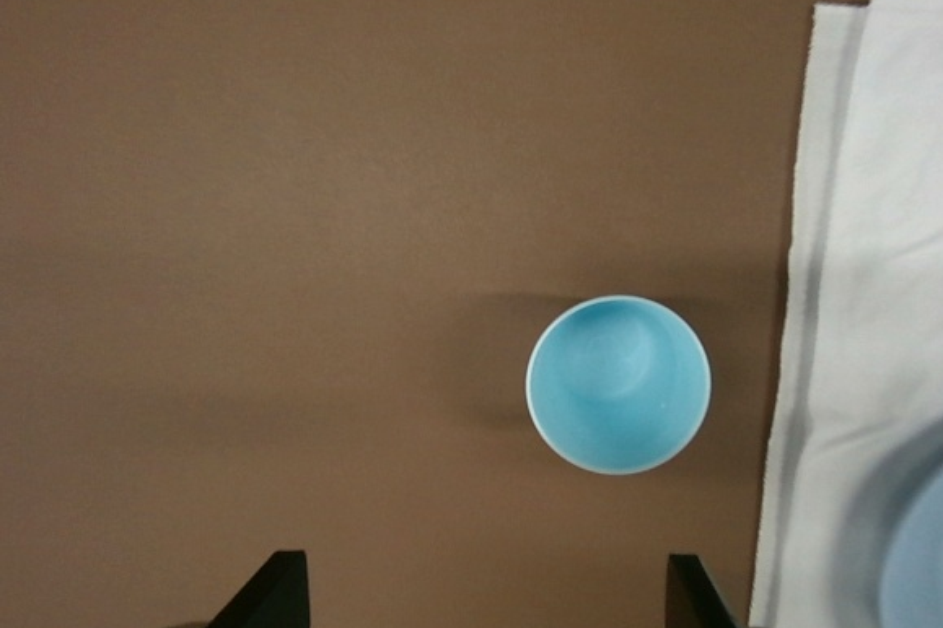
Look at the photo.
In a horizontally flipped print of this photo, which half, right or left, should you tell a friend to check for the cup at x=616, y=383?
left

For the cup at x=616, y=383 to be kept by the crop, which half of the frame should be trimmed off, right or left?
left

